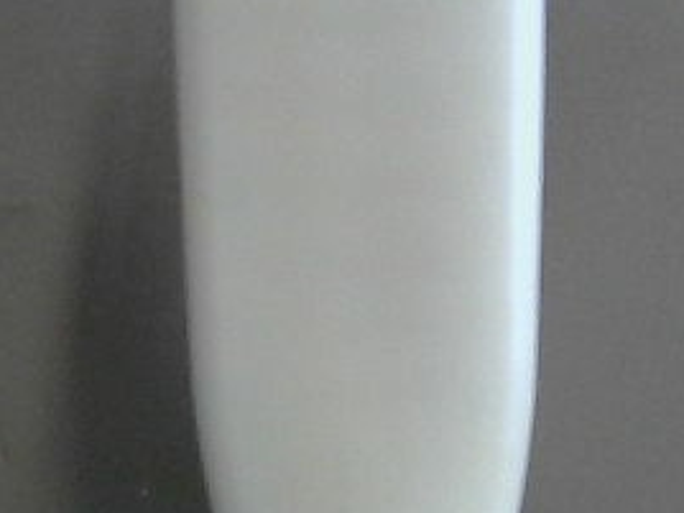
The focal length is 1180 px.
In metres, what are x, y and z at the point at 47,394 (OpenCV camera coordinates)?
(-0.086, 0.040, 0.338)

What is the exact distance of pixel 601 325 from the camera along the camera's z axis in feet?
1.13

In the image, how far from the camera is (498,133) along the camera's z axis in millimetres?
162

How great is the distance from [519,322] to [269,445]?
0.04 m

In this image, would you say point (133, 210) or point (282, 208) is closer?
point (282, 208)

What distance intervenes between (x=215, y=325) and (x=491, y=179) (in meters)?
0.04

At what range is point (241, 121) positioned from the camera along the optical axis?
0.520 ft

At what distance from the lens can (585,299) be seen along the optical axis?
0.34 m

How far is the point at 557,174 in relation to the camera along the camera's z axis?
0.34m

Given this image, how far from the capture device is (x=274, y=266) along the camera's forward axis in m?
0.16

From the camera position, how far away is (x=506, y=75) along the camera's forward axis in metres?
0.16

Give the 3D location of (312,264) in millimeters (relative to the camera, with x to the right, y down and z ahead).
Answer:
(-4, 1, 156)

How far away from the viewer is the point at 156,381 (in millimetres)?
339

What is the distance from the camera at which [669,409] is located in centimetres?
34.9

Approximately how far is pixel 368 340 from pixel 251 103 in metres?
0.04

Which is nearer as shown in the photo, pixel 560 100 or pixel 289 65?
pixel 289 65

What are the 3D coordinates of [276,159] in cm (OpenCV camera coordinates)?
(-0.9, -1.3, 15.7)

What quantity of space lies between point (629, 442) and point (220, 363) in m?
0.22

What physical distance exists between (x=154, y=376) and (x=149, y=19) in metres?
0.10

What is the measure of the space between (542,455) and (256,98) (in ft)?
0.72
